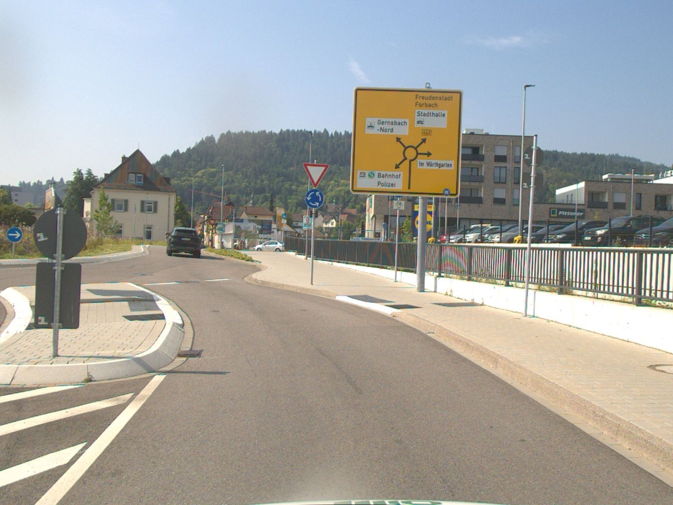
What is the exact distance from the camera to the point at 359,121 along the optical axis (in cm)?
1938

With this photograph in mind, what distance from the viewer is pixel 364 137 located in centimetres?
1938

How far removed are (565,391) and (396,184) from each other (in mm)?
13150

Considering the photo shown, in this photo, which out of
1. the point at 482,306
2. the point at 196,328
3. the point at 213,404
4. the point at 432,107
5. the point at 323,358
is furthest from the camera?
the point at 432,107

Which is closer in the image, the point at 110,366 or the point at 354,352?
the point at 110,366

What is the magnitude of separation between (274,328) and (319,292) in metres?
7.66

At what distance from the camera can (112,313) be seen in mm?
13200

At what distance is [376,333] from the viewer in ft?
36.4

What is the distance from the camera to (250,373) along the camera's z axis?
7.82 metres

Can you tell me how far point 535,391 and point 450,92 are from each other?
1349cm

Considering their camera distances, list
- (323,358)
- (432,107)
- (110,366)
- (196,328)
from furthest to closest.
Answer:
(432,107) → (196,328) → (323,358) → (110,366)

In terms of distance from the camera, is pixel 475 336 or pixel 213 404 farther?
pixel 475 336

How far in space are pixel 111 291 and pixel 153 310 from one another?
3.29m

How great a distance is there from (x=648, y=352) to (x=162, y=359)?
6.23m

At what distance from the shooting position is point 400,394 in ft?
22.3

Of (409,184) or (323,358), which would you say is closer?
(323,358)

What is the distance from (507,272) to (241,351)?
744 cm

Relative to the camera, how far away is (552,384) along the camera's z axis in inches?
268

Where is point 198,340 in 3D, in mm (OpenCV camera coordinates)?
(-2065, 1256, 10215)

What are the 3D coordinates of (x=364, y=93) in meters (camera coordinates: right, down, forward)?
(0.81, -4.33, 19.38)

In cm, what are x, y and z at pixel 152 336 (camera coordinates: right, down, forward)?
(-258, 113, 963)

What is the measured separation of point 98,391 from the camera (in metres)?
6.85

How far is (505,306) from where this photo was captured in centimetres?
1461
